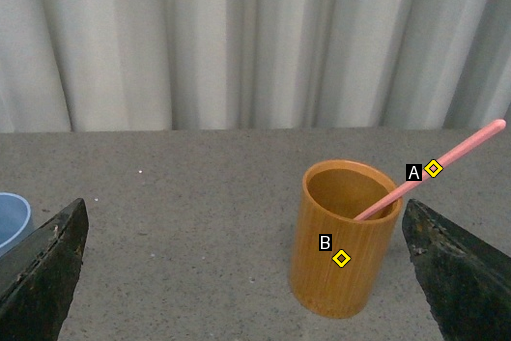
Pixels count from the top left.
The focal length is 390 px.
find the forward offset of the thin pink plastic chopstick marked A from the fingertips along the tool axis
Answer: 166 mm
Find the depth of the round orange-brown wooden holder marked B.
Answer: 325 mm
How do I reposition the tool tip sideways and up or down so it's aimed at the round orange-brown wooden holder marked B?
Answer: right: 106 mm, down: 193 mm
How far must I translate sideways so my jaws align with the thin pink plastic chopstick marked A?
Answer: right: 170 mm
